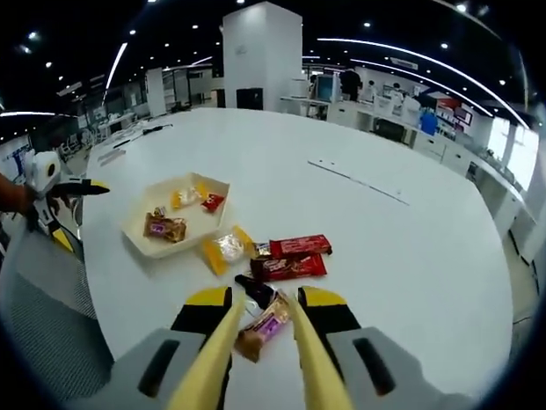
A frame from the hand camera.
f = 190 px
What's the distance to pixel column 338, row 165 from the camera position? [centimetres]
49.3 cm
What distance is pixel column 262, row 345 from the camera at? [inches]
6.1 in
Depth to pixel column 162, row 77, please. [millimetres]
4232 mm
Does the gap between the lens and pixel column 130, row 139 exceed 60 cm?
yep
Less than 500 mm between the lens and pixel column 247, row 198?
yep
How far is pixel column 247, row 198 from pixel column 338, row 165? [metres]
0.285 m
